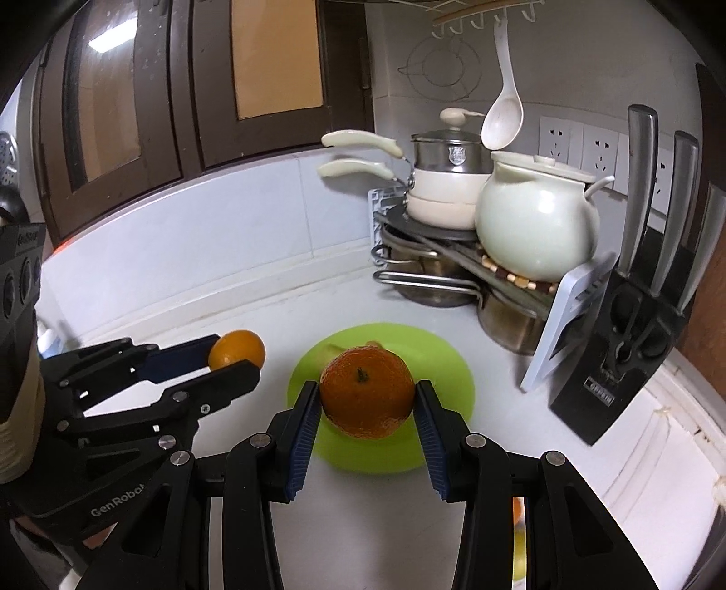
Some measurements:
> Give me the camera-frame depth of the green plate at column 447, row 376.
32 cm.
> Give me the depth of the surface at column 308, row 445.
9 cm.
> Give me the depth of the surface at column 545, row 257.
23 cm.
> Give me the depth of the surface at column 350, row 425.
10 cm.
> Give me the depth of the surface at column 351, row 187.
49 cm.
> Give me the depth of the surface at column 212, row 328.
45 cm.
